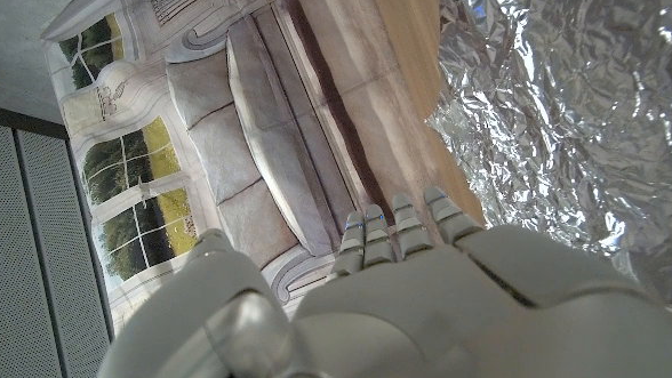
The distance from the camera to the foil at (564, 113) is 20.5 centimetres.
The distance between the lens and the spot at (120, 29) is 73.0 centimetres.
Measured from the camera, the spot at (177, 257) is 59.5 centimetres away.
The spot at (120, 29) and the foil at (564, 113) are 102.1 centimetres apart.
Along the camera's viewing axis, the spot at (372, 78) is 60.1 centimetres out.
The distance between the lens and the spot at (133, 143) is 66.6 centimetres.
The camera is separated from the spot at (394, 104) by 58.6 centimetres.
